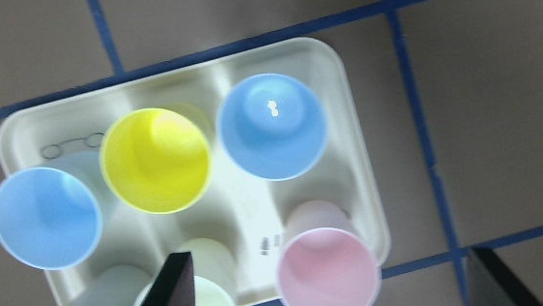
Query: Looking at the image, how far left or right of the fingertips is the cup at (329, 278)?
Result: To line the gripper up with the cup at (329, 278), it needs to move 1.5 centimetres to the right.
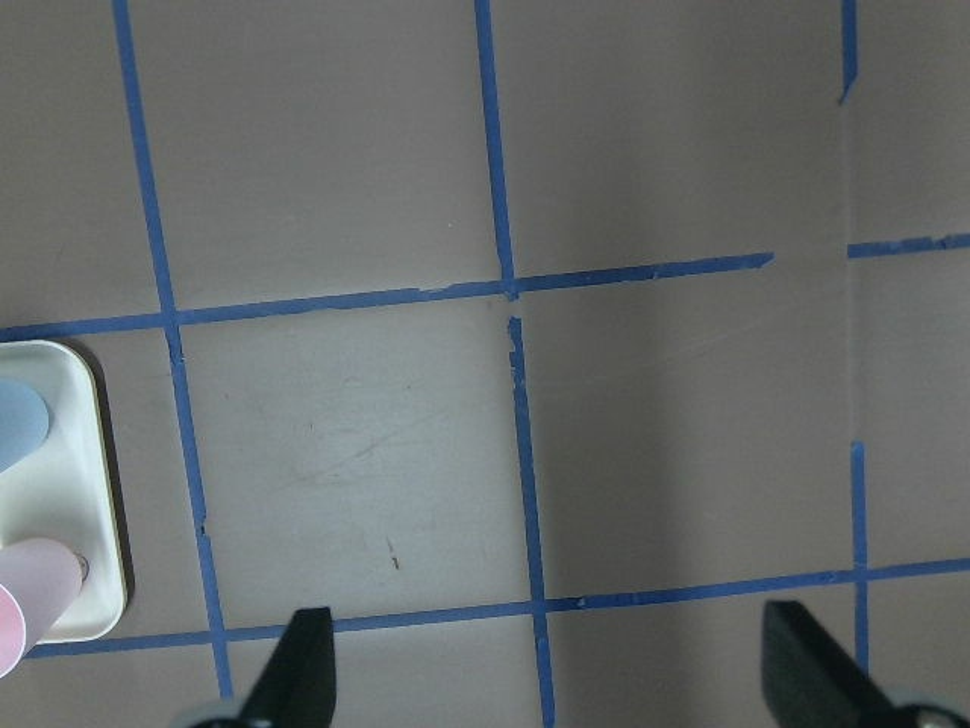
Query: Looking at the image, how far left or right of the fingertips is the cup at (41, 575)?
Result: To line the gripper up with the cup at (41, 575), it needs to move 31.4 centimetres to the left.
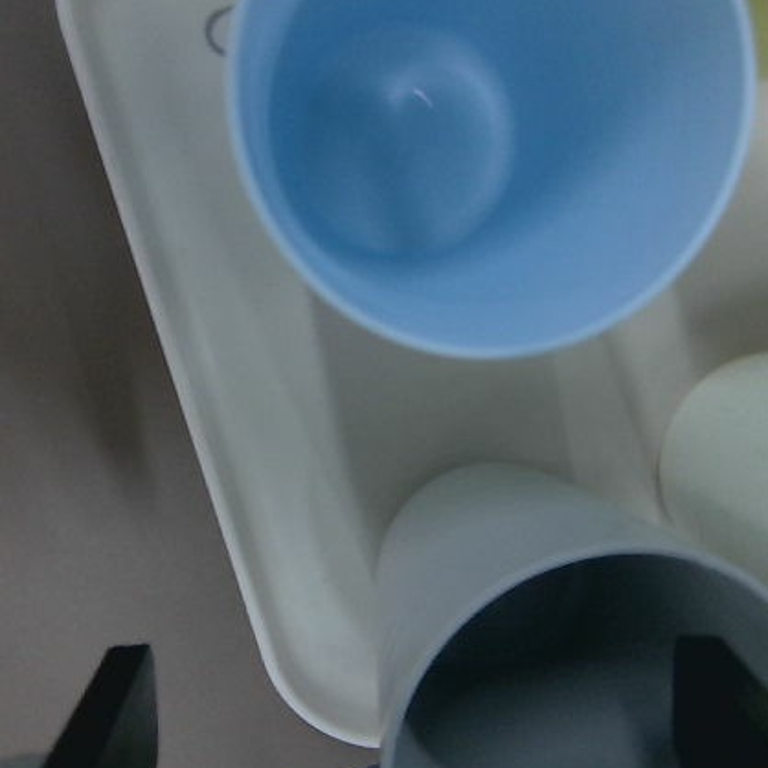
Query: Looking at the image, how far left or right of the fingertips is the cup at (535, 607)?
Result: To line the gripper up with the cup at (535, 607), it needs to move 3.6 centimetres to the right.
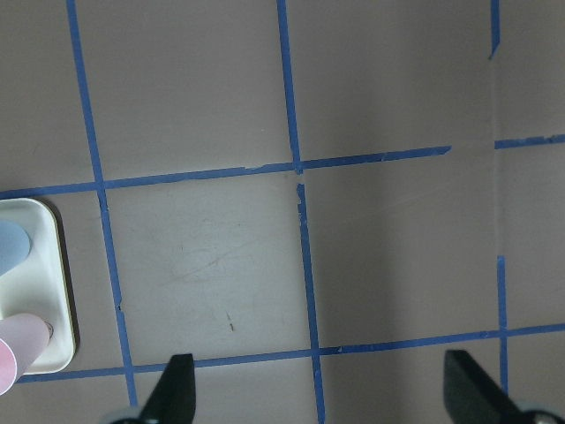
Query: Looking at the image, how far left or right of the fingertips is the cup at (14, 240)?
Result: To line the gripper up with the cup at (14, 240), it needs to move 32.5 centimetres to the left.
